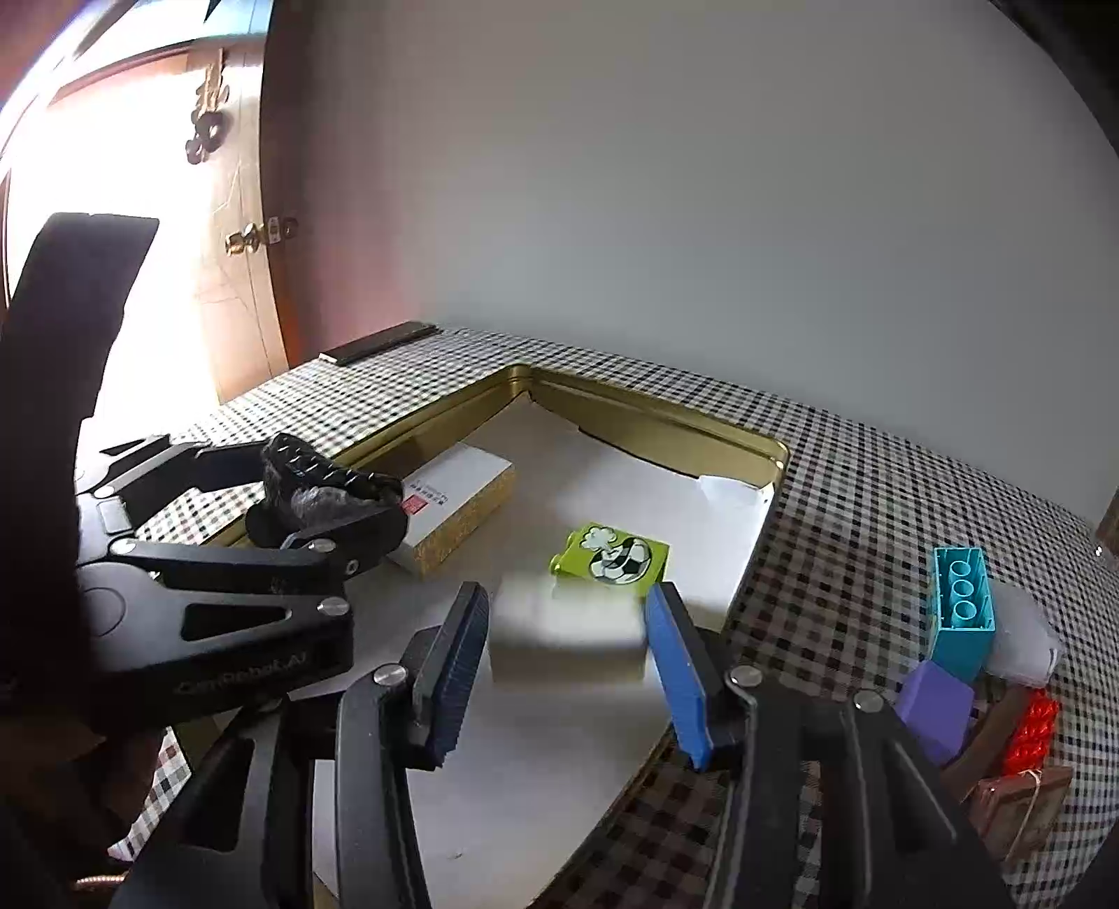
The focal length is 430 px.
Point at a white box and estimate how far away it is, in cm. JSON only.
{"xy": [455, 504], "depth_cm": 20.0}
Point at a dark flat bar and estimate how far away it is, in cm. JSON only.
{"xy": [378, 343], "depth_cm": 50.6}
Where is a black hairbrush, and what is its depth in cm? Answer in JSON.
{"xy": [322, 483], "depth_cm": 13.5}
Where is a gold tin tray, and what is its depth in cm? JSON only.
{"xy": [448, 413], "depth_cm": 25.7}
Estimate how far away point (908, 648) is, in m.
0.154
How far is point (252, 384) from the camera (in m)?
0.871
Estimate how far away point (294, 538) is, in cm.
10.3
